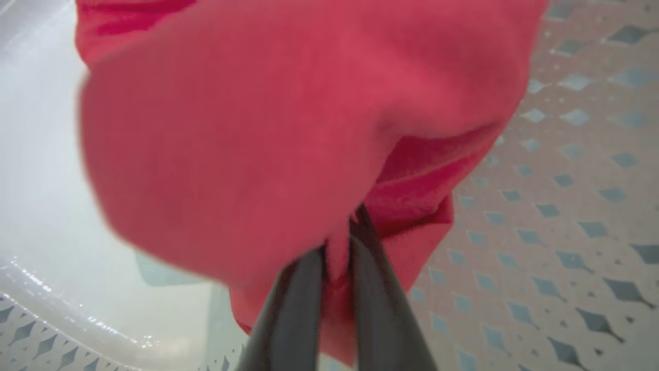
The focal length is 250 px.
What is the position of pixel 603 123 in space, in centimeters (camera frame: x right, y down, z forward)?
(10.3, -2.1, 9.0)

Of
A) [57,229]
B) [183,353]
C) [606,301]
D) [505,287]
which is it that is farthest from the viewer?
[183,353]

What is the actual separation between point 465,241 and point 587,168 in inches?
2.31

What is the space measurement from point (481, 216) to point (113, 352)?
8.39 inches

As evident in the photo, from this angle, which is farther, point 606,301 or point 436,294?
point 436,294

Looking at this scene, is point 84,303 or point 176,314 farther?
point 176,314

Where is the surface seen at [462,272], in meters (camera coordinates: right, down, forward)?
(0.064, 0.046, 0.122)

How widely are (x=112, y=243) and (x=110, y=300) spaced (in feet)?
0.112

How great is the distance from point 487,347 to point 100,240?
205 millimetres

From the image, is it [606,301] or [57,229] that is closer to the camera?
[606,301]

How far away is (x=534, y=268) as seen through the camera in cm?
10.3

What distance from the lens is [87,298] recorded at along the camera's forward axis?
13.7 centimetres

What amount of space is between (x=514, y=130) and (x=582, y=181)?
0.123 ft

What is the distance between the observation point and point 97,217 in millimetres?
139

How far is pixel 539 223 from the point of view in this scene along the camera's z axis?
0.363ft

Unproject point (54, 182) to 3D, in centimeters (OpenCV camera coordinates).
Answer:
(-14.8, 0.2, 12.8)

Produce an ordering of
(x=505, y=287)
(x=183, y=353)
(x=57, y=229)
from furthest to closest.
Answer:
(x=183, y=353) > (x=57, y=229) > (x=505, y=287)

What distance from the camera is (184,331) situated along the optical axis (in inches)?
6.17

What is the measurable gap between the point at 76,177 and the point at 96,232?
33 mm

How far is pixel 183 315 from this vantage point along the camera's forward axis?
0.520 ft

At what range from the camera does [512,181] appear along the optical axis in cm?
12.4

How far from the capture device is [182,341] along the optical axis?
0.508 ft

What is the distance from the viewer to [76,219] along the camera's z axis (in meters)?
0.136
